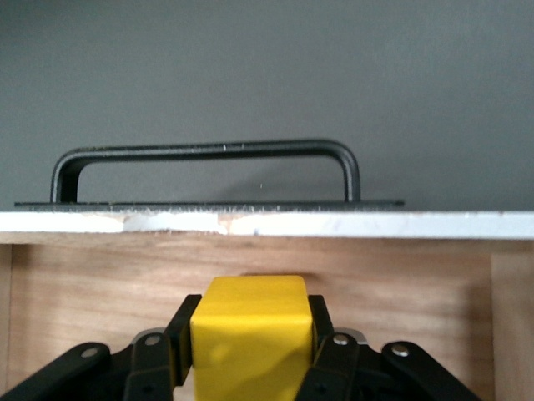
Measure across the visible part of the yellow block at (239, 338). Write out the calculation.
Real span ~ 4.7 cm
Edges: (191, 338), (311, 338)
Span in the image = 311 - 191 = 120 px
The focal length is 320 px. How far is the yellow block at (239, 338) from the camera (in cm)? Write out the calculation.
Depth = focal length * real span / span in the image = 320 * 4.7 / 120 = 12.5 cm
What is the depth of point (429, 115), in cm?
28.4
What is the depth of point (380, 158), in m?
0.291
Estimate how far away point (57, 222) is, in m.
0.137
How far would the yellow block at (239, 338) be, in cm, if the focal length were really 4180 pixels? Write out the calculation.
Depth = focal length * real span / span in the image = 4180 * 4.7 / 120 = 163.7 cm
